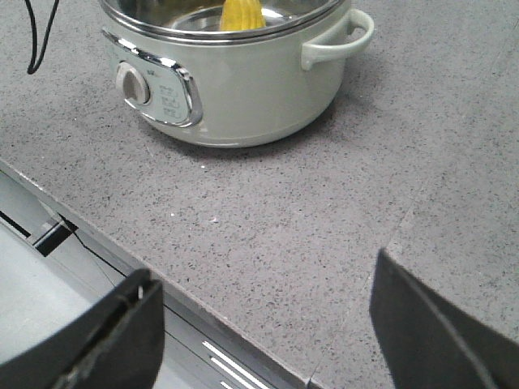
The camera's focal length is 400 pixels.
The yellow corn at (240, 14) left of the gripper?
Yes.
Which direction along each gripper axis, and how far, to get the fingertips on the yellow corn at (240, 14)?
2.3 centimeters left, then 9.1 centimeters up, then 35.4 centimeters forward.
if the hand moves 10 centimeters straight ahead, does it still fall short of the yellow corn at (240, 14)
Yes.
